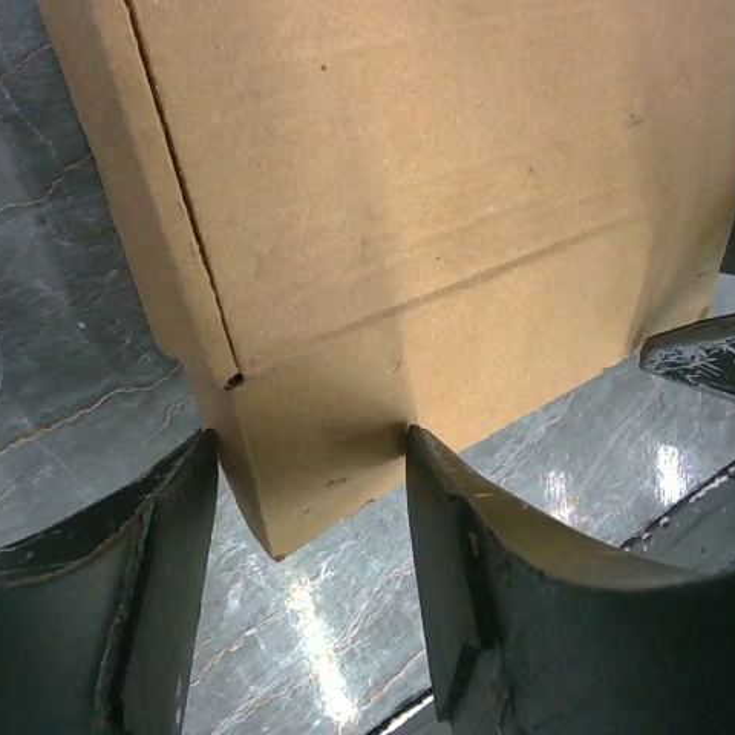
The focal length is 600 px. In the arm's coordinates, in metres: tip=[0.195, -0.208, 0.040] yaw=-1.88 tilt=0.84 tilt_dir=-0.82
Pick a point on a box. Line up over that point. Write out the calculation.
Box: at (398, 213)
Spot straight below the gripper: (309, 447)
Error right in the picture ≈ 0.011 m
Error up in the picture ≈ 0.055 m
Picture right, in the arm's axes = (cos(yaw), sin(yaw)) = (cos(-1.88), sin(-1.88)) = (-0.304, -0.953)
Picture up, in the arm's axes = (-sin(yaw), cos(yaw)) = (0.953, -0.304)
Move = error right × picture right + error up × picture up = 0.011 × (-0.304, -0.953) + 0.055 × (0.953, -0.304) = (0.049, -0.027) m
Goal = tip + move = (0.195, -0.208) + (0.049, -0.027) = (0.244, -0.235) m
Distance to move = √(0.049² + (-0.027)²) = 0.056 m
Lined up before moving (within 0.02 m)? 0.056 ≥ 0.02, so no
